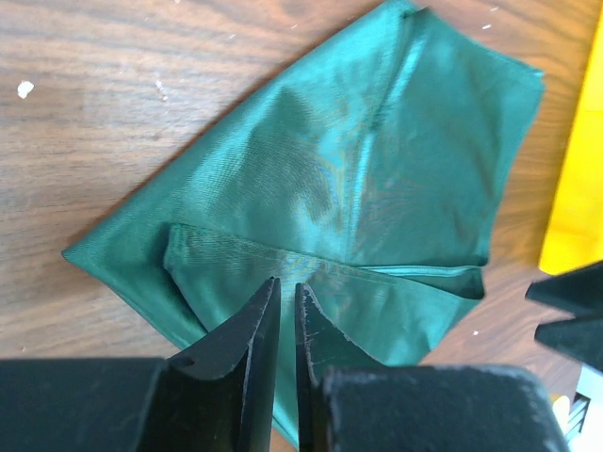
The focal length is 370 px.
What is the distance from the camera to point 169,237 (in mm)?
168

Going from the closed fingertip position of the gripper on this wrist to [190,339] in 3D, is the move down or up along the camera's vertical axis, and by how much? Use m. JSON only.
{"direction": "down", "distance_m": 0.030}

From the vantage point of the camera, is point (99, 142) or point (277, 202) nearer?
point (99, 142)

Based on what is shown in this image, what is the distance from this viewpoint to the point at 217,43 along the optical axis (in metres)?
0.165

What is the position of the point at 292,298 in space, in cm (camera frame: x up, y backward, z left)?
(-4.2, -21.9, 0.9)

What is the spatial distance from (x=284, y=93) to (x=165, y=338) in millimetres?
137

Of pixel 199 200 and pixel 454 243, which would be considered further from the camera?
pixel 454 243

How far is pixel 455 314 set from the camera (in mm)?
332

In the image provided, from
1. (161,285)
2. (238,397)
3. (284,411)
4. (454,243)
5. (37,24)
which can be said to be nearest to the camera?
(238,397)

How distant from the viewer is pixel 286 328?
0.720 ft

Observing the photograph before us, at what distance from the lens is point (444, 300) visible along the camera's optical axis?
1.037 ft

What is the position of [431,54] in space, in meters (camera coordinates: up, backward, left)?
(0.113, -0.236, -0.081)

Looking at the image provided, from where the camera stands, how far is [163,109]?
159 mm

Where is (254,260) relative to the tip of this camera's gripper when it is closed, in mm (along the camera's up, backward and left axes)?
(8, -49, 20)

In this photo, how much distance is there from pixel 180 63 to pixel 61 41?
43mm

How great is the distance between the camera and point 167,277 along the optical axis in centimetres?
17.2

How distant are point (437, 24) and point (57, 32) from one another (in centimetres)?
20.9

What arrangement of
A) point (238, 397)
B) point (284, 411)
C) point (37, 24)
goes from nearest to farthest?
point (238, 397), point (37, 24), point (284, 411)

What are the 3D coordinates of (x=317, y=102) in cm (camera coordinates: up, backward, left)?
(6.8, -19.5, -0.6)

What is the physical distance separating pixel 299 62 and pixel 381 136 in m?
0.075

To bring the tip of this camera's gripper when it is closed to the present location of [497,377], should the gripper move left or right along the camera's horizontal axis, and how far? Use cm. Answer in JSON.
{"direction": "right", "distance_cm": 2.5}

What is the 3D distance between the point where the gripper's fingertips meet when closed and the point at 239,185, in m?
0.063

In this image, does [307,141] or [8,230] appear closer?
[8,230]

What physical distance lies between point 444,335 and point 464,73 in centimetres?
22.0

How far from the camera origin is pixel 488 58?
0.269 metres

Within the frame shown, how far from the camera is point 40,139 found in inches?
5.43

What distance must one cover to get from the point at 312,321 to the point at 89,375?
2.82 inches
